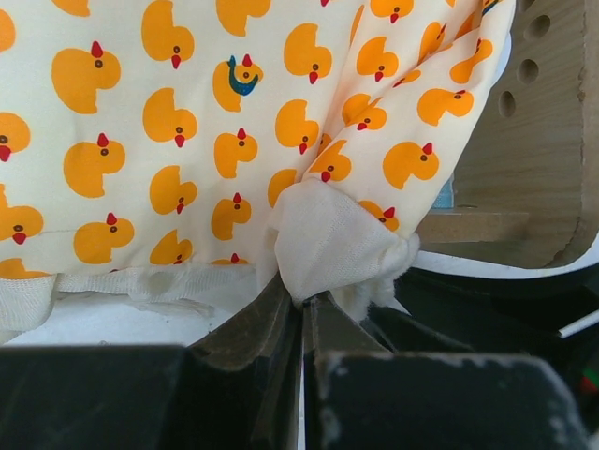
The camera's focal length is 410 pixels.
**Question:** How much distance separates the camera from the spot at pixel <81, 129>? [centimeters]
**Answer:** 10.3

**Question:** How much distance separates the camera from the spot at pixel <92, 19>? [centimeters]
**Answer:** 9.8

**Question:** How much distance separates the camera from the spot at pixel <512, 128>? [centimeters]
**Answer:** 18.4

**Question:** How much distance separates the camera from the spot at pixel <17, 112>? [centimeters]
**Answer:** 9.5

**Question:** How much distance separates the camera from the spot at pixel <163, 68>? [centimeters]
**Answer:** 11.3

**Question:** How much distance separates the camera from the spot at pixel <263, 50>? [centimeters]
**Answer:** 12.0

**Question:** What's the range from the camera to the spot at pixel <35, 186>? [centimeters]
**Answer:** 10.0

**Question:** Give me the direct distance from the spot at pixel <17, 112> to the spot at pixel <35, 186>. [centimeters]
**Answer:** 1.7

